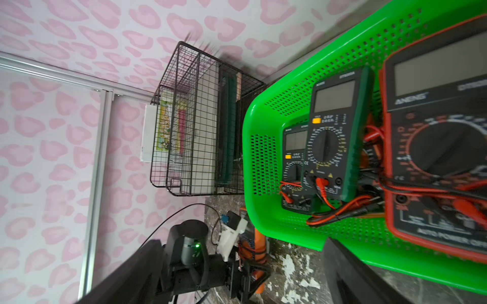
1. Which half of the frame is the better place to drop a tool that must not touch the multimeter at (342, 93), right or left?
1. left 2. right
1
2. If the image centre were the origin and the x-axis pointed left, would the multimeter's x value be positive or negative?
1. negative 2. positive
1
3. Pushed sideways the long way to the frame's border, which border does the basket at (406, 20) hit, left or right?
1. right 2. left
2
